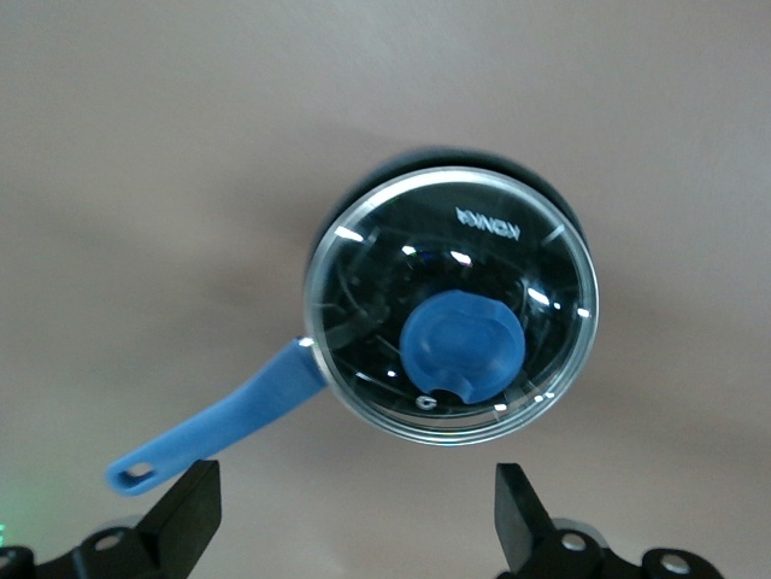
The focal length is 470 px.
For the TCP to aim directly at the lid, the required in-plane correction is 1.7 in to the right and 2.4 in up.
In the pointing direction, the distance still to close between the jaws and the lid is 3.5 in.
